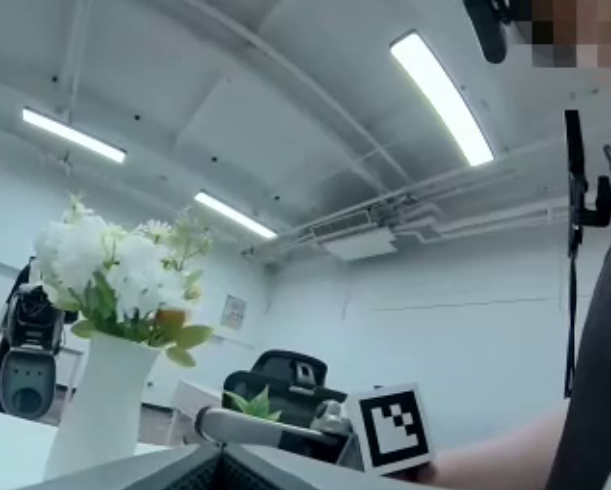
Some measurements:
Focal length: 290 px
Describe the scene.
A tilted, low view looks up into a pale room with exposed ceiling pipes and bright rectangular lights. On the left, a white vase holds white flowers with green leaves, and near the middle are a dark office chair and a small green plant. A black-and-white square marker sits at the lower right, next to what looks like a person's bare arm.
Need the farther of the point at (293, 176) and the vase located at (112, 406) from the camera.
point at (293, 176)
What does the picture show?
An office-like room seen from a low angle, with a vase of white flowers, a dark chair and a black-and-white square marker in front.
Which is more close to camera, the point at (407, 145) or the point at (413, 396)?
point at (413, 396)
